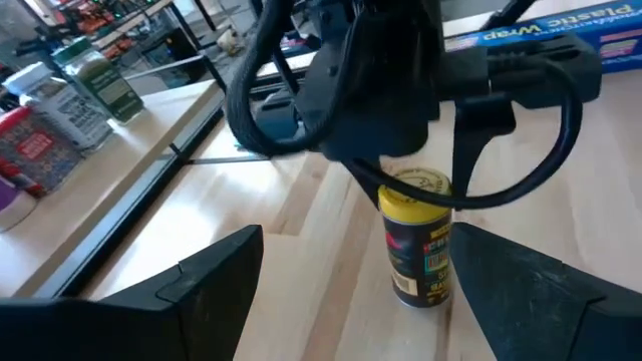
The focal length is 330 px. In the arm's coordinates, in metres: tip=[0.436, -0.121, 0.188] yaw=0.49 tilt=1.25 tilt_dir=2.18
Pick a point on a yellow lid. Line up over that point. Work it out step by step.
Yellow lid: pixel (404, 210)
Going straight down, the gripper lands: below the picture
Gap right in the picture ≈ 0.018 m
Gap up in the picture ≈ 0.066 m
Picture right, in the arm's axes = (cos(yaw), sin(yaw)) = (cos(0.49), sin(0.49)) = (0.882, 0.471)
Picture up, in the arm's axes = (-sin(yaw), cos(yaw)) = (-0.471, 0.882)
Move = gap right · picture right + gap up · picture up = 0.018 · (0.882, 0.471) + 0.066 · (-0.471, 0.882) = (-0.015, 0.067) m
Goal = tip + move = (0.436, -0.121) + (-0.015, 0.067) = (0.421, -0.054) m
Distance to move = √((-0.015)² + 0.067²) = 0.069 m
Lined up already (within 0.02 m)? 0.069 ≥ 0.02, so no
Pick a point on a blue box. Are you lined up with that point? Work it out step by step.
Blue box: pixel (607, 23)
Going straight down, the gripper lands: below the picture
Gap right in the picture ≈ 0.277 m
Gap up in the picture ≈ 0.307 m
Picture right, in the arm's axes = (cos(yaw), sin(yaw)) = (cos(0.49), sin(0.49)) = (0.882, 0.471)
Picture up, in the arm's axes = (-sin(yaw), cos(yaw)) = (-0.471, 0.882)
Move = gap right · picture right + gap up · picture up = 0.277 · (0.882, 0.471) + 0.307 · (-0.471, 0.882) = (0.100, 0.401) m
Goal = tip + move = (0.436, -0.121) + (0.100, 0.401) = (0.536, 0.280) m
Distance to move = √(0.100² + 0.401²) = 0.413 m
Lined up (within 0.02 m)? 0.413 ≥ 0.02, so no
